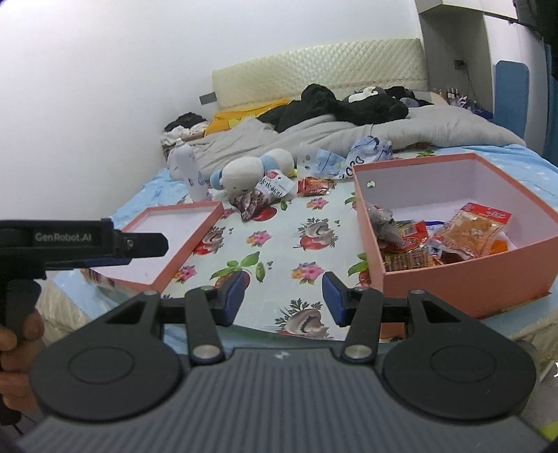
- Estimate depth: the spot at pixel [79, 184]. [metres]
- Roughly 1.215 m
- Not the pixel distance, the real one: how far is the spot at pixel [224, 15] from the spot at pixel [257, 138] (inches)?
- Roughly 62.8 in
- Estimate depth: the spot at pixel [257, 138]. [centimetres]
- Roughly 114.1 cm
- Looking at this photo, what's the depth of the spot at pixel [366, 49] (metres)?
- Roughly 1.692 m
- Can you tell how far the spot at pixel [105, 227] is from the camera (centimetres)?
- Roughly 12.5 cm
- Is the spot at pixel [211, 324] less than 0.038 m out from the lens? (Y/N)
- N
